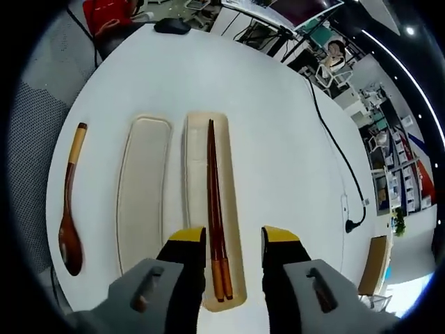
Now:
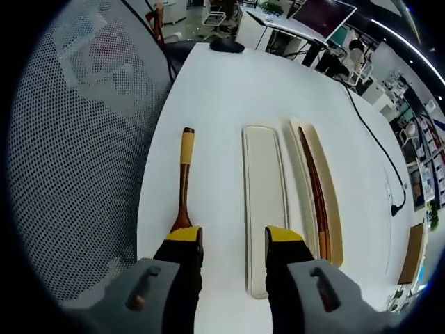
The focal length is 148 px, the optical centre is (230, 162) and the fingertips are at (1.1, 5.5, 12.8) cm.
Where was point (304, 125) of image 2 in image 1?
[217, 117]
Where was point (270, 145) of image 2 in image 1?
[159, 141]
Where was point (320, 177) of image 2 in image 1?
[222, 188]
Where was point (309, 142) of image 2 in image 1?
[216, 140]
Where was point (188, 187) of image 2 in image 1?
[72, 189]
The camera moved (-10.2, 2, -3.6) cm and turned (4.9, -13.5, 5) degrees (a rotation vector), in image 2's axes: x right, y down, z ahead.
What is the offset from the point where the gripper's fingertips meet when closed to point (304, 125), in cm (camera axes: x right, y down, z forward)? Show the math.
In image 1: (217, 117)
Lens distortion: too large to triangulate
Depth ≈ 22.4 cm
Right of the camera ≈ 12.7 cm
Down from the camera ≈ -6.4 cm
From the fingertips = (right, down, depth) - fingertips = (12.7, -6.4, 22.4) - (1.1, 5.5, 12.8) = (11.6, -11.9, 9.6) cm
Is that point where the fingertips would close? no
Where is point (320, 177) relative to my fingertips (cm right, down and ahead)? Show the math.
In image 1: (222, 188)
Lens distortion: too large to triangulate
Depth ≈ 19.3 cm
Right of the camera ≈ 13.7 cm
Down from the camera ≈ 2.3 cm
From the fingertips = (right, down, depth) - fingertips = (13.7, 2.3, 19.3) - (1.1, 5.5, 12.8) = (12.6, -3.2, 6.5) cm
Is that point where the fingertips would close? no
